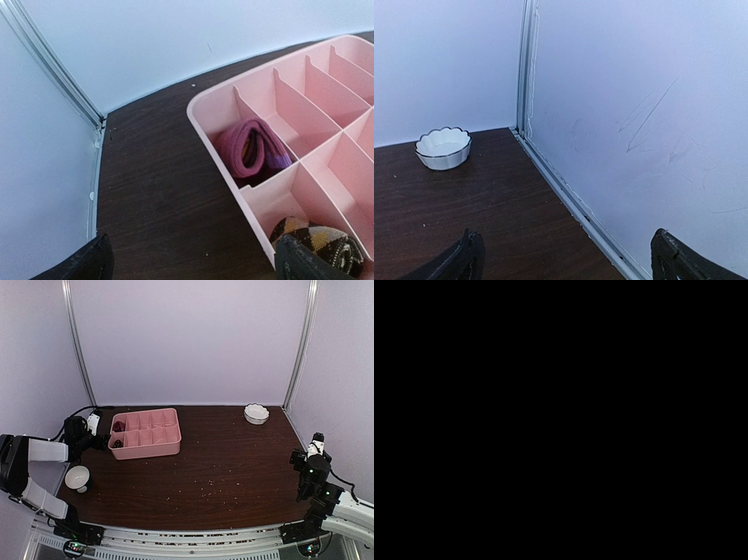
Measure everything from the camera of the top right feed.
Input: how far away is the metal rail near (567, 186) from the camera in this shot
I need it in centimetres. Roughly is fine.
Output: 41cm.
